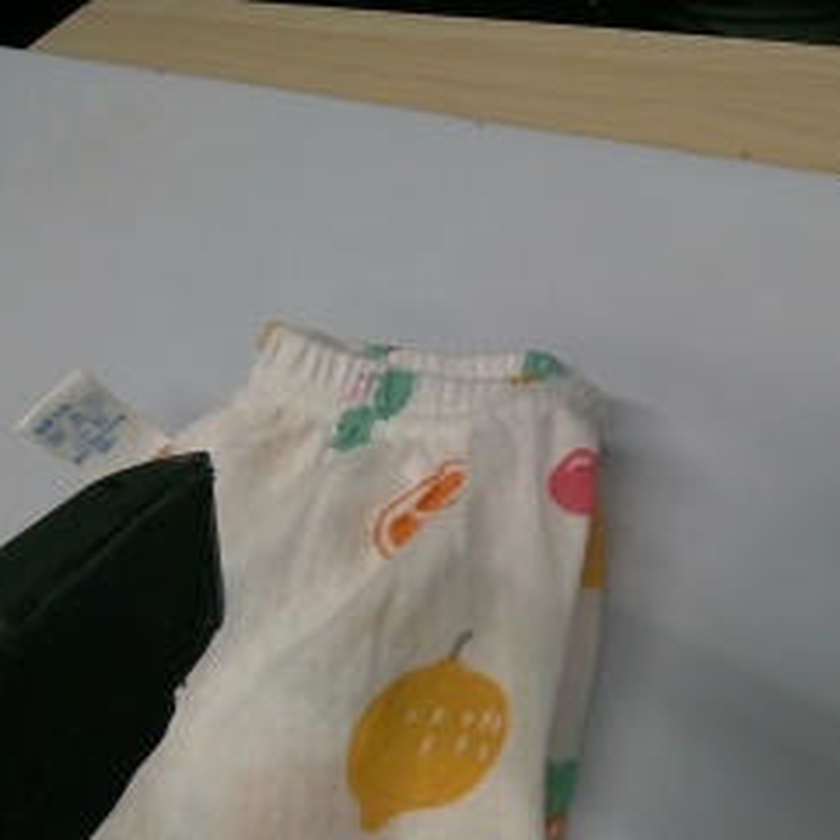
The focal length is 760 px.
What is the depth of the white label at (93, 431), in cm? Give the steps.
Actual size ≈ 2.0 cm
Opposite edges: (69, 462), (119, 399)
Size in pixels = sqrt((119 - 69)^2 + (462 - 399)^2) = 80 px
Depth = focal length * actual size / size in pixels = 760 * 2.0 / 80 = 19.0 cm
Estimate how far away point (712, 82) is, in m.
0.299
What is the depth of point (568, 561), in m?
0.155
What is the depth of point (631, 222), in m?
0.233
